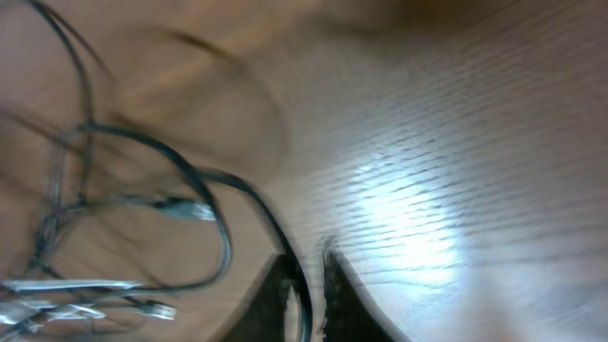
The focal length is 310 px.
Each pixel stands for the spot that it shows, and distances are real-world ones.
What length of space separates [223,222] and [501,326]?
0.650 feet

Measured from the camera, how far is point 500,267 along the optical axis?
17.2 cm

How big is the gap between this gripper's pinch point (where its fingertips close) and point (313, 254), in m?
0.13

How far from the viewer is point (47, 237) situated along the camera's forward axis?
1.177ft

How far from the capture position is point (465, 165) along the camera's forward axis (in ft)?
0.52

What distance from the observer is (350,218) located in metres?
0.20

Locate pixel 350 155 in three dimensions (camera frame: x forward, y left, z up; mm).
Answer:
(179, -28, 8)

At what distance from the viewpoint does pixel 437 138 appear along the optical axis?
0.16 metres

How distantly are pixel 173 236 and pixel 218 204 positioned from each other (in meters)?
0.07

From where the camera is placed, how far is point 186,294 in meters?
0.30

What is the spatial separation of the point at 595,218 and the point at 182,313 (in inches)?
13.27

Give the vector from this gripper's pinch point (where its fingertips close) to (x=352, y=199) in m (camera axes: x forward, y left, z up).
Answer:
(0.095, -0.032, 0.016)

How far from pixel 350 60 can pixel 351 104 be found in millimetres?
23

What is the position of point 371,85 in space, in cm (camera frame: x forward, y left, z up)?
(15.8, -3.6, 4.4)

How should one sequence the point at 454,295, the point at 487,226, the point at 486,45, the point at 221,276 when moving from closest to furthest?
the point at 486,45 < the point at 487,226 < the point at 454,295 < the point at 221,276

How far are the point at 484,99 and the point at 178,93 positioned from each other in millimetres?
180

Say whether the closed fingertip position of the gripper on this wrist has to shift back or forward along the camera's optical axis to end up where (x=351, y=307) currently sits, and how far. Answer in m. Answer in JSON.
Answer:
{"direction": "back", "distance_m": 0.031}

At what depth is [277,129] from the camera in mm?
189

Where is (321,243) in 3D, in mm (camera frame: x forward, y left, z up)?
(212, -14, -51)

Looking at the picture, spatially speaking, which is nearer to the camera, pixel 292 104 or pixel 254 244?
pixel 292 104

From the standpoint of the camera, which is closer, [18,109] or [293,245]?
[293,245]

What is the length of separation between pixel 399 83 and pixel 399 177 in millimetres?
52

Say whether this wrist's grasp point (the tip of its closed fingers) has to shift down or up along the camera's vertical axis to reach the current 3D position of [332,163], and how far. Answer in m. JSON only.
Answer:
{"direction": "up", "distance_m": 0.038}

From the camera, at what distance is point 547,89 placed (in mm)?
132

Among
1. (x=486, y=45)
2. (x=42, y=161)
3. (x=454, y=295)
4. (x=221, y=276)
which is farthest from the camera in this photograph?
(x=42, y=161)

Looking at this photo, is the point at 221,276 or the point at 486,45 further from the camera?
the point at 221,276

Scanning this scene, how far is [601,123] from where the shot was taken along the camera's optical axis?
0.13 metres
